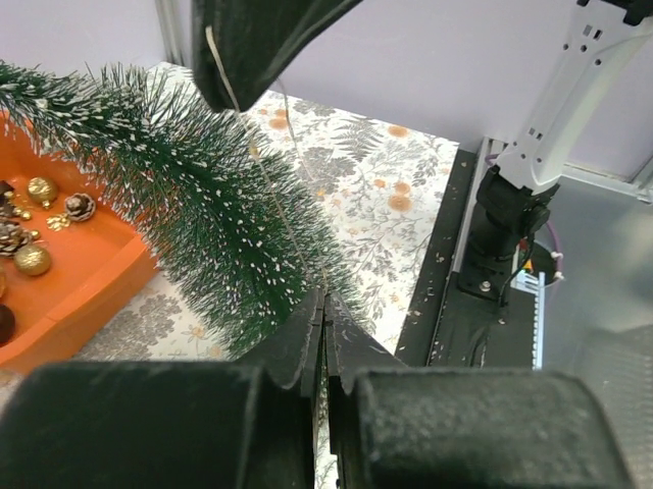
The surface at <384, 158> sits 74.3 cm from the camera.
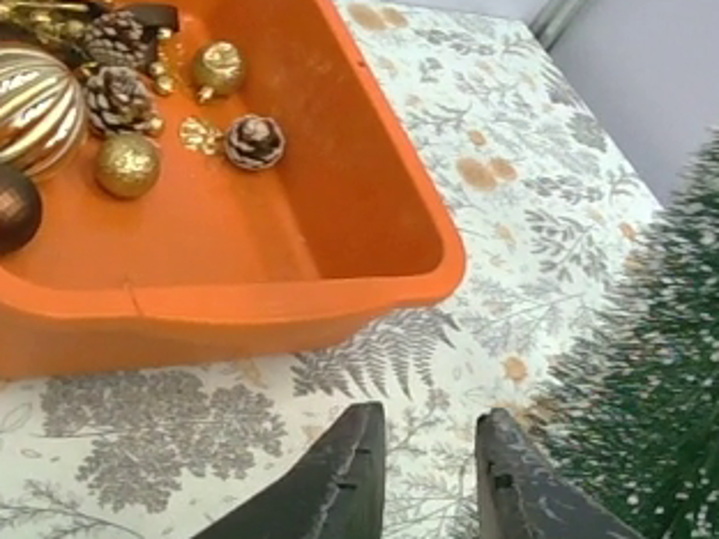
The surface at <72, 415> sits 46.7 cm from the camera.
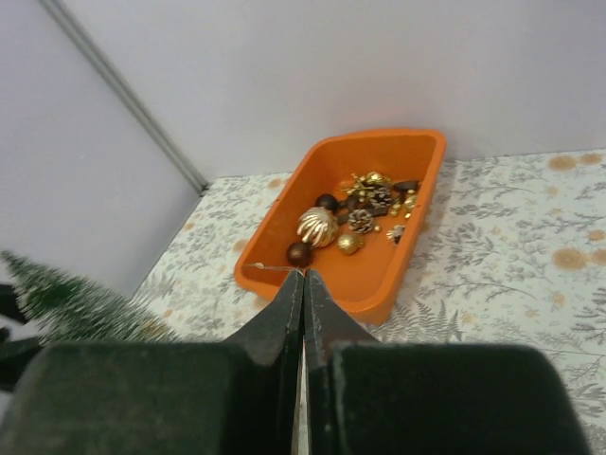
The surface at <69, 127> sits 83.2 cm from the camera.
